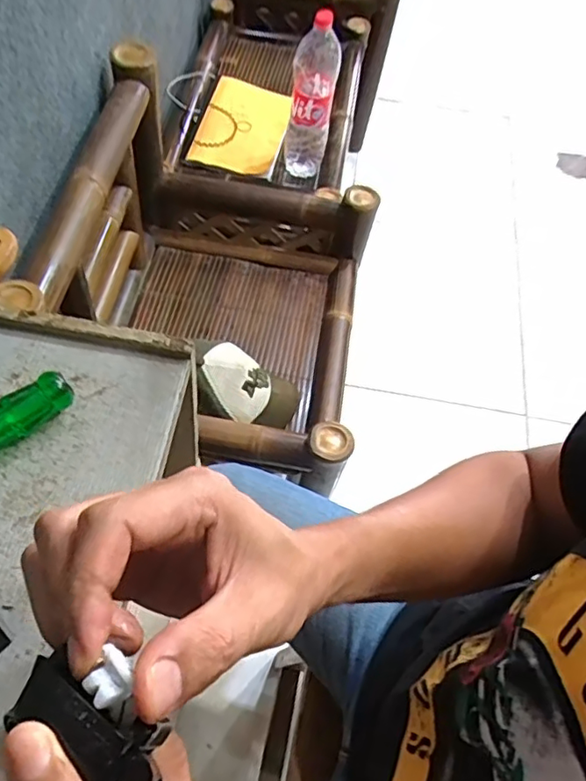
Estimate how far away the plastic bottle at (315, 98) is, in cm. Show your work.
Opposite edges: (327, 8), (295, 182)
Physical span: about 37.1 cm
Span in the image = sqrt((327 - 295)^2 + (182 - 8)^2) = 177 px
Focal length: about 580 px
Distance from the camera = focal length * physical span / span in the image = 580 * 37.1 / 177 = 121.6 cm
